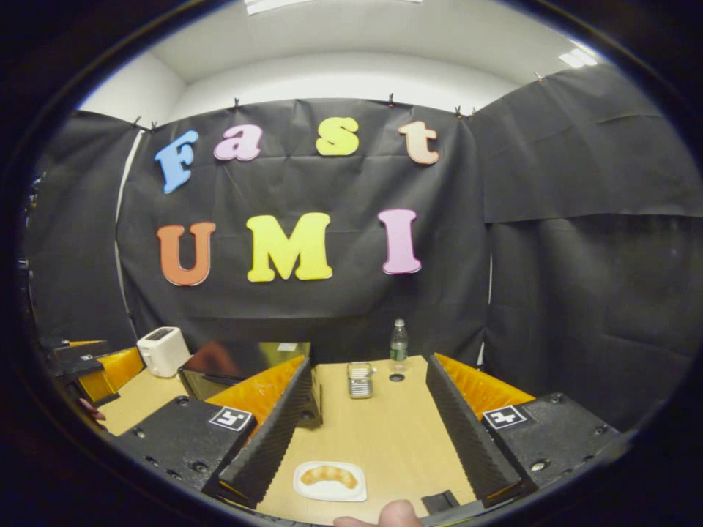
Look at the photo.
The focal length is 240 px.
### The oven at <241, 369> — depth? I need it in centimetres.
It's 44.3 centimetres away.

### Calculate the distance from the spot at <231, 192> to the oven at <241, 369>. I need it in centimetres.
About 80.2 centimetres apart.

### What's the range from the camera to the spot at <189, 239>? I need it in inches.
Somewhere near 32.3 inches.

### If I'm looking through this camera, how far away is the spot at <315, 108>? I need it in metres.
Roughly 0.930 metres from the viewpoint.

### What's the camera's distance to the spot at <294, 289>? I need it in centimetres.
Looks like 92.9 centimetres.

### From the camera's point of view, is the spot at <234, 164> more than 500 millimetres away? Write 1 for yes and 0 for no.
1

